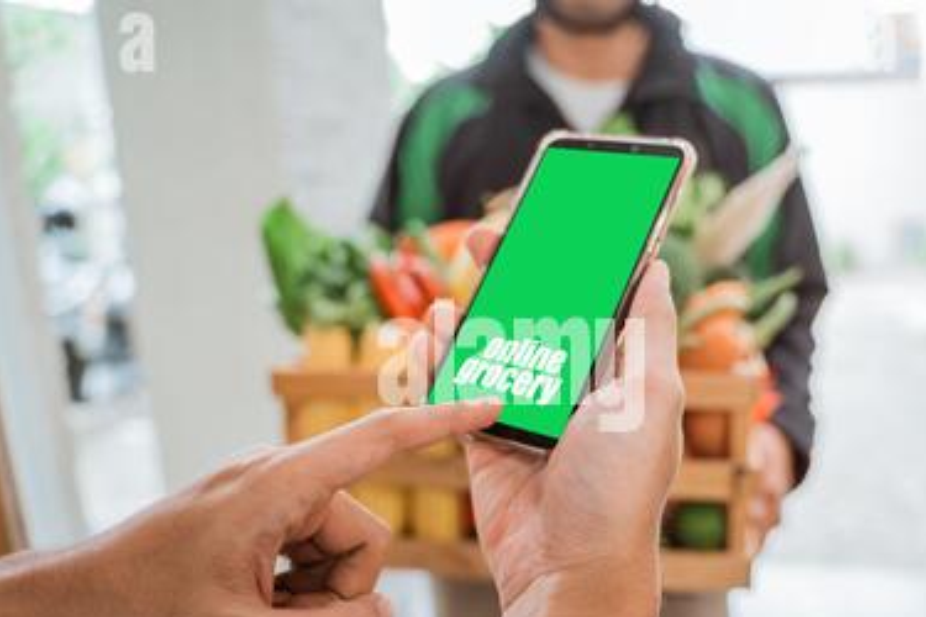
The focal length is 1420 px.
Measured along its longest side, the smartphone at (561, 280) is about 14.5 centimeters.
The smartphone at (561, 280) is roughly 6.2 centimeters across.
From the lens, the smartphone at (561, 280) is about 62.2 centimeters away.
